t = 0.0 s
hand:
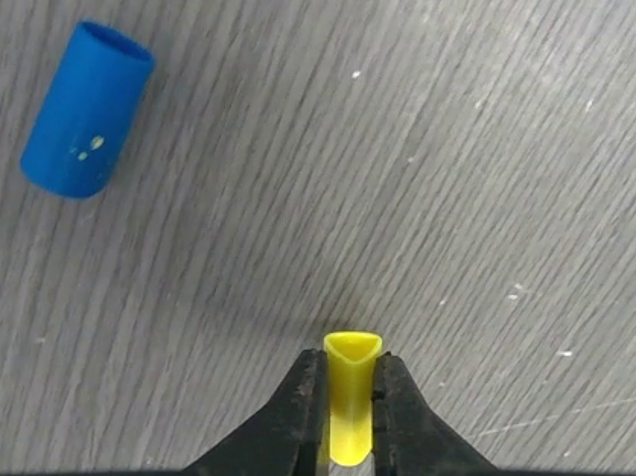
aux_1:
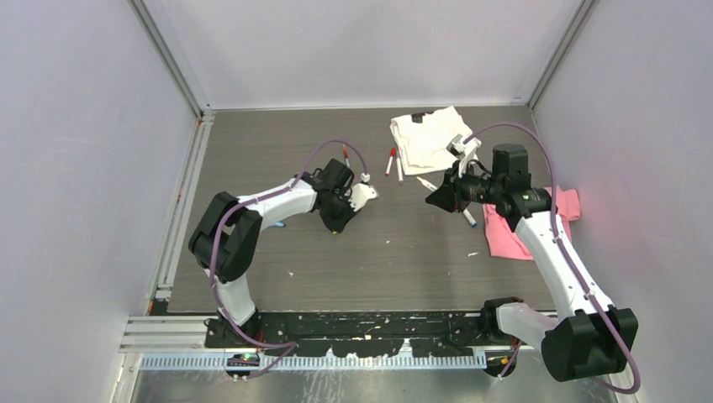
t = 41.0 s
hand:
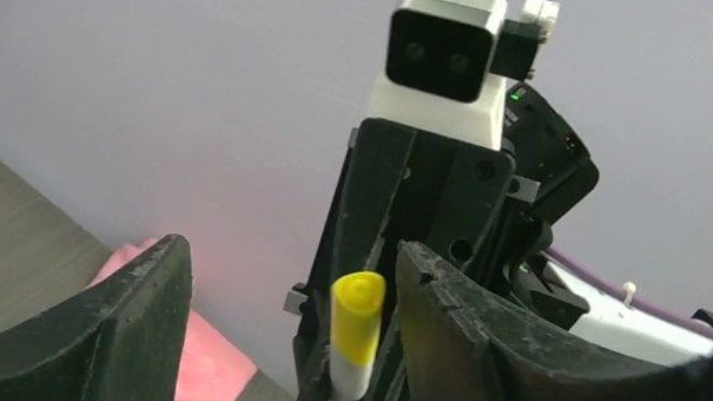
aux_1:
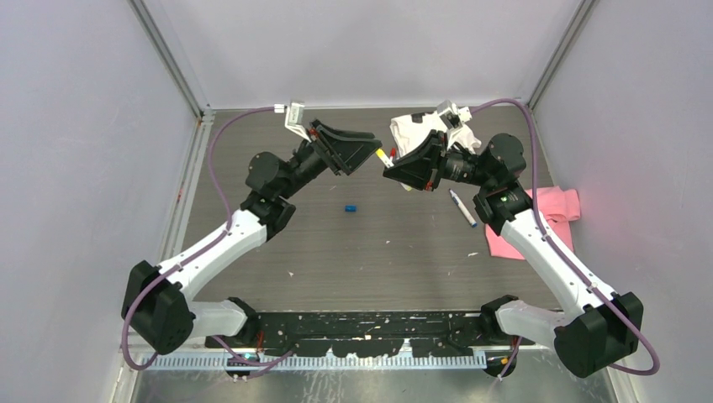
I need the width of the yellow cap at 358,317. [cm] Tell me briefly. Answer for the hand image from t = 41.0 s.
Just about 1.2 centimeters.
